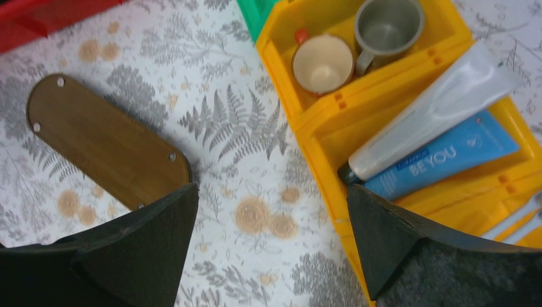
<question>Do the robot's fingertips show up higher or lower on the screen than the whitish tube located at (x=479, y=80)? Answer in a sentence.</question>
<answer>The robot's fingertips are lower in the 2D image.</answer>
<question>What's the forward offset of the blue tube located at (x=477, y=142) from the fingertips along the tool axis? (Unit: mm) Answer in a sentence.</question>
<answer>In the pointing direction, the distance still to close between the jaws and the blue tube located at (x=477, y=142) is 80mm.</answer>
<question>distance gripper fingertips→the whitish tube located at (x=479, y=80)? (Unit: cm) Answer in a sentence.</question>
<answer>The separation between the fingertips and the whitish tube located at (x=479, y=80) measures 20.5cm.</answer>
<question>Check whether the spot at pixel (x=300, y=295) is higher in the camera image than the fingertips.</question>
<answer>No.</answer>
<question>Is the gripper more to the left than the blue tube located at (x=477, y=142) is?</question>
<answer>yes</answer>
